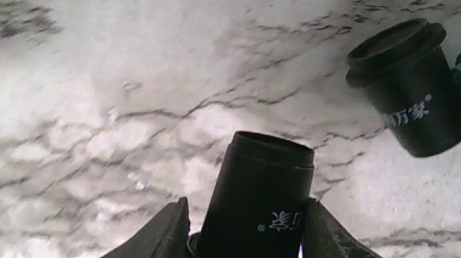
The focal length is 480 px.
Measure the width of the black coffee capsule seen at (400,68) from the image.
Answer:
0.028 m.
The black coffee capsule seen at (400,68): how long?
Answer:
0.047 m.
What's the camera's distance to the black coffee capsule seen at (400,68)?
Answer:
0.155 m.
